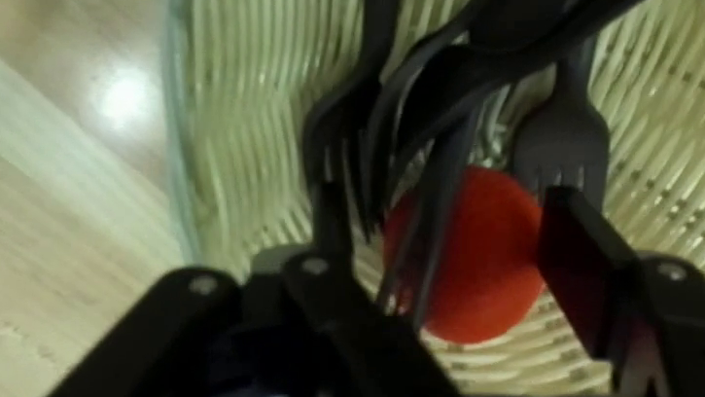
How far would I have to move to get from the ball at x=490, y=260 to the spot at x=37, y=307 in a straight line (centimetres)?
I get 16.6cm.
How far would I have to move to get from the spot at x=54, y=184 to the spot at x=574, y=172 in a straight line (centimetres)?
I get 15.8cm.
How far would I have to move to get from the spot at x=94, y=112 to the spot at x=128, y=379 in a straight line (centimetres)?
I get 13.5cm.
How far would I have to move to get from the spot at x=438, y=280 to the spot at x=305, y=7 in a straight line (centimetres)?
I get 8.2cm.
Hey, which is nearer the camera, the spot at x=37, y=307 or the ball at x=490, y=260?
It looks like the ball at x=490, y=260 is nearer.
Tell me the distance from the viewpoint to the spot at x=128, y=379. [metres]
Depth: 0.094m.
